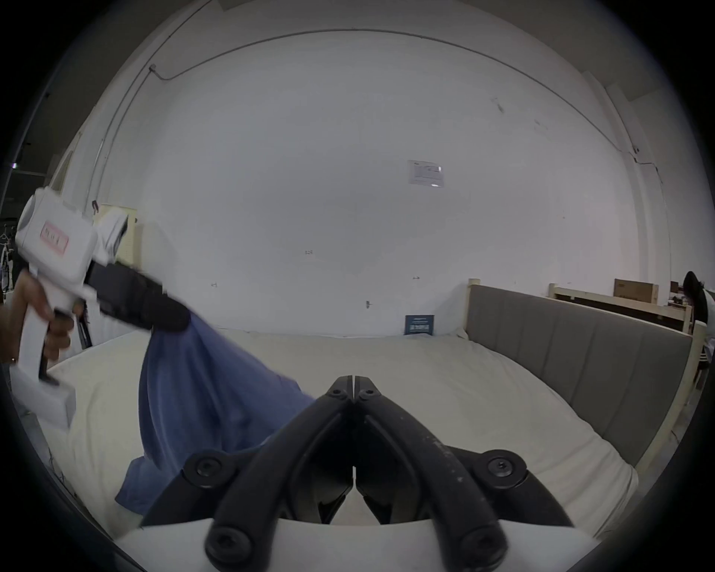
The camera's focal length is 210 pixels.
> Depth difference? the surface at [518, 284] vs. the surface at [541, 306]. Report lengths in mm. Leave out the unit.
654
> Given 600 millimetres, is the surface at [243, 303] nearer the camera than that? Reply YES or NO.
NO
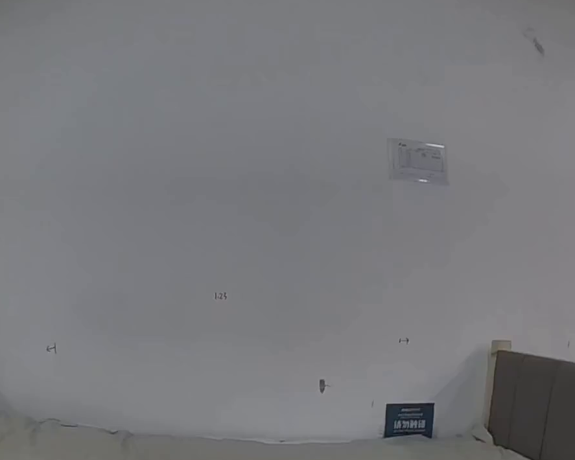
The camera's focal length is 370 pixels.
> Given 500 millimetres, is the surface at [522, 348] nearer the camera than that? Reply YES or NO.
NO
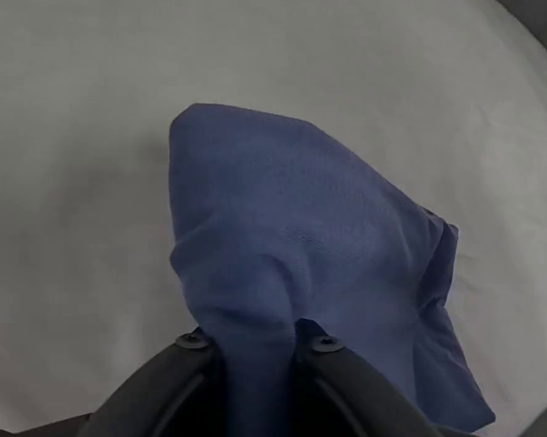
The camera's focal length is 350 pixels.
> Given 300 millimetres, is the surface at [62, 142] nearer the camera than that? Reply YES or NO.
YES
